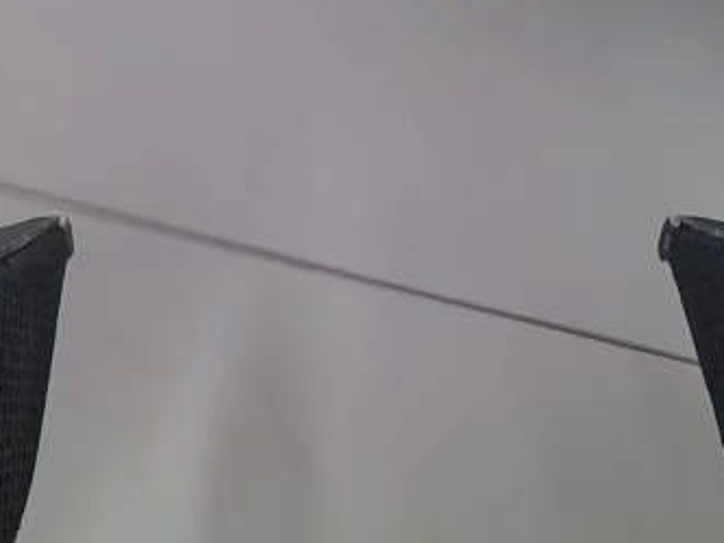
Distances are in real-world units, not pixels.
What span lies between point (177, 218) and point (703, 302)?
11.5 cm

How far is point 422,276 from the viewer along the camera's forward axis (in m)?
0.194

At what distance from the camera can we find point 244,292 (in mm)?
179

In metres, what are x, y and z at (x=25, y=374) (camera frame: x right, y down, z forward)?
(-0.033, 0.010, 0.083)

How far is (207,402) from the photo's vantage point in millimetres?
161

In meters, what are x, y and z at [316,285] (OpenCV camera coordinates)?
(-0.010, 0.003, 0.186)

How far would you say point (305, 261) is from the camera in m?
0.189

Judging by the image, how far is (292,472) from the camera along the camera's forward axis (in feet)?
0.521

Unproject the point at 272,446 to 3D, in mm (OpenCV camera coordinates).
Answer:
(-17, 32, 161)

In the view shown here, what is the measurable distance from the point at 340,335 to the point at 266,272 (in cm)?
2.1

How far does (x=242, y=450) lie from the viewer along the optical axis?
15.8 centimetres

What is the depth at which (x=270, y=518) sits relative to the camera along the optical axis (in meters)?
0.152

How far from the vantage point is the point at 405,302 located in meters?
0.189

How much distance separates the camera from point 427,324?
0.612ft
